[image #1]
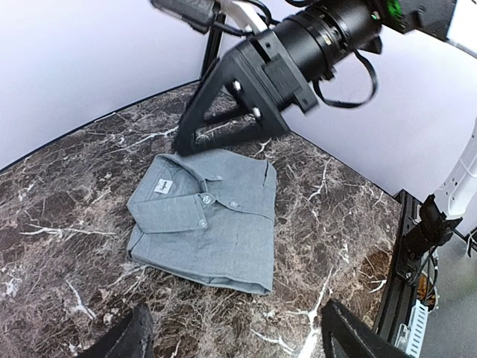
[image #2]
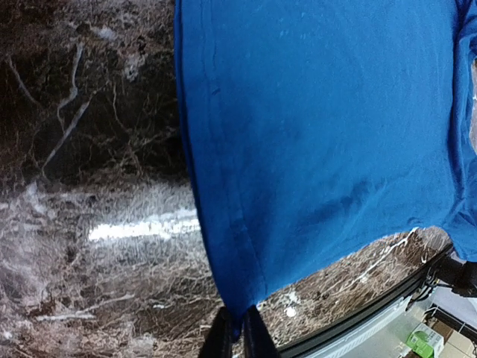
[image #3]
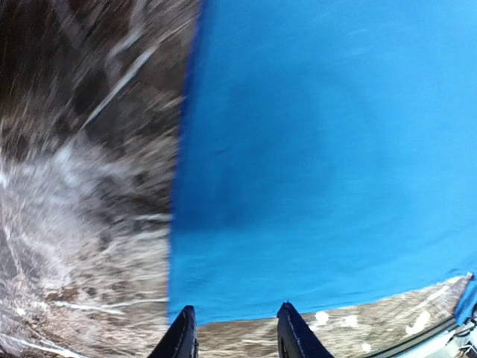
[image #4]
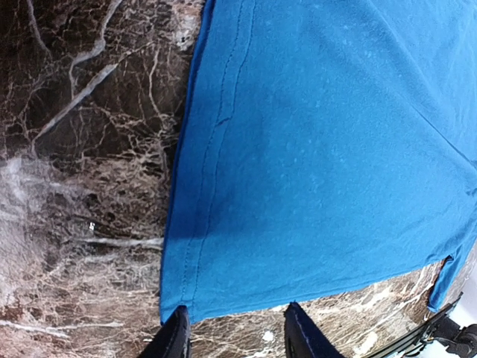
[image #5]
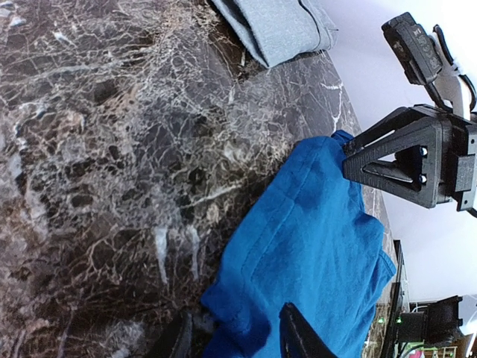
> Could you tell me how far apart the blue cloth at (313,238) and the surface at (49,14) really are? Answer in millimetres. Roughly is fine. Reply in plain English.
Around 174 millimeters.
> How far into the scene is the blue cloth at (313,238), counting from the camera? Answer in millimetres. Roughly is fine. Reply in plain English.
Depth: 138 millimeters.
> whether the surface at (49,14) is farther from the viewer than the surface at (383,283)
no
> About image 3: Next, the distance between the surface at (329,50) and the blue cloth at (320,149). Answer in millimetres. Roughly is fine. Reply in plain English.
Best guess: 49 millimeters.
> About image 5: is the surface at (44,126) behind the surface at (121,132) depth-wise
no
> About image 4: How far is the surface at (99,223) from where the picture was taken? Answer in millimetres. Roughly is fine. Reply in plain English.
That's 100 millimeters.
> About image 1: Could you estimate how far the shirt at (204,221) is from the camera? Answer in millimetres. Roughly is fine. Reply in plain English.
Depth: 366 millimeters.
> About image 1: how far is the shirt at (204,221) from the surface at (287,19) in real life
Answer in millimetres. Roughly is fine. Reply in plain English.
I'd say 281 millimeters.
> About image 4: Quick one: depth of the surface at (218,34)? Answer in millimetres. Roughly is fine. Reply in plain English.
Depth: 92 millimeters.
